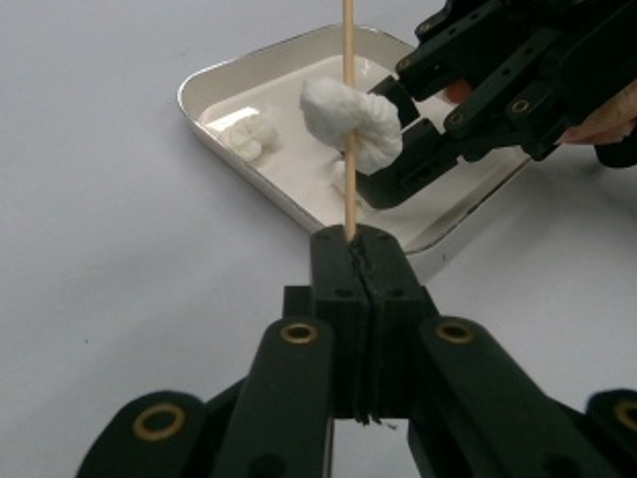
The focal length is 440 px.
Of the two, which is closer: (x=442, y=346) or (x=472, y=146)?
(x=442, y=346)

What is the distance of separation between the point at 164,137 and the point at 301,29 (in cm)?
15.1

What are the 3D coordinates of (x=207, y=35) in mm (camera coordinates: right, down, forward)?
(-74, -136, 290)

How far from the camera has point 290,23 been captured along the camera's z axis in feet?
1.037

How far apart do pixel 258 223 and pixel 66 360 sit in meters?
0.087

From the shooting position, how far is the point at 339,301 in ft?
0.250

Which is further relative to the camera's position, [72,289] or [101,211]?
[101,211]

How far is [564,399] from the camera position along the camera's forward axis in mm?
154

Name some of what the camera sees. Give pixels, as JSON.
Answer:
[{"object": "wooden skewer", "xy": [350, 195]}]

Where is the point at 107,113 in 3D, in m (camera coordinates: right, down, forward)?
(-0.110, -0.065, 0.224)

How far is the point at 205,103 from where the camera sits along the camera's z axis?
0.752 ft

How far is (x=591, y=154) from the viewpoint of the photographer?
0.837 feet

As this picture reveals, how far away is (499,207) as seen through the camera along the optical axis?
21.6cm

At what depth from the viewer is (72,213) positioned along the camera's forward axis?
0.179 metres

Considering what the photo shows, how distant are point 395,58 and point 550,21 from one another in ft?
0.412

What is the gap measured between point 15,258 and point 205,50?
0.177 m

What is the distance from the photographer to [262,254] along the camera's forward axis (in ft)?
0.585

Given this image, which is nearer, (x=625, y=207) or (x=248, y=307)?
(x=248, y=307)
